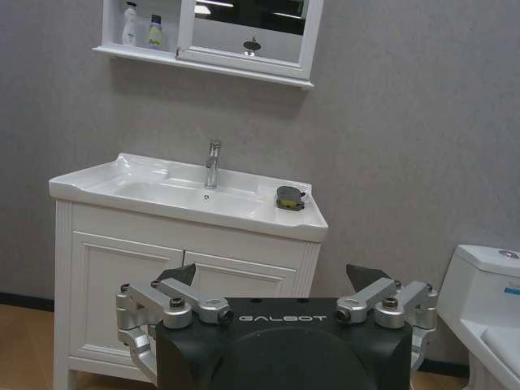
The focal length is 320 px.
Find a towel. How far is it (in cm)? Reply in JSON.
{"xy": [290, 197], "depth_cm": 116.0}
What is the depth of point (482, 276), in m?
1.230
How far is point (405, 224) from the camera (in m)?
1.354
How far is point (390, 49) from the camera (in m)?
1.194
